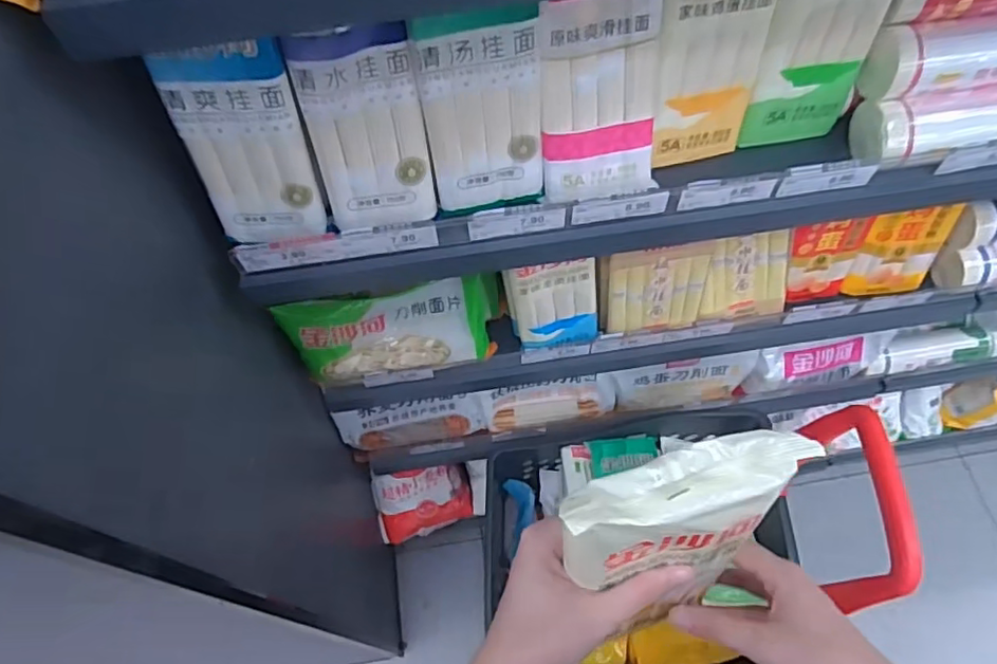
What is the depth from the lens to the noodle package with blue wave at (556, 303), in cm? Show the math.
Opposite edges: (506, 302), (597, 302)
Actual span across the view: about 12.3 cm
Span in pixels = 597 - 506 = 91 px
Focal length: about 640 px
Depth = focal length * actual span / span in pixels = 640 * 12.3 / 91 = 86.5 cm
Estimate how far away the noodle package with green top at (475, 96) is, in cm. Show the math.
Opposite edges: (472, 12), (497, 207)
Actual span across the view: about 18.9 cm
Span in pixels = sqrt((497 - 472)^2 + (207 - 12)^2) = 197 px
Depth = focal length * actual span / span in pixels = 640 * 18.9 / 197 = 61.4 cm
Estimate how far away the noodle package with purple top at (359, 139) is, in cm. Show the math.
Opposite edges: (344, 27), (384, 227)
Actual span across the view: about 19.4 cm
Span in pixels = sqrt((384 - 344)^2 + (227 - 27)^2) = 204 px
Depth = focal length * actual span / span in pixels = 640 * 19.4 / 204 = 60.9 cm
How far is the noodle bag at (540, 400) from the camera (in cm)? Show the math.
Opposite edges: (484, 412), (614, 393)
Actual span across the view: about 24.2 cm
Span in pixels = sqrt((614 - 484)^2 + (412 - 393)^2) = 131 px
Depth = focal length * actual span / span in pixels = 640 * 24.2 / 131 = 118.2 cm
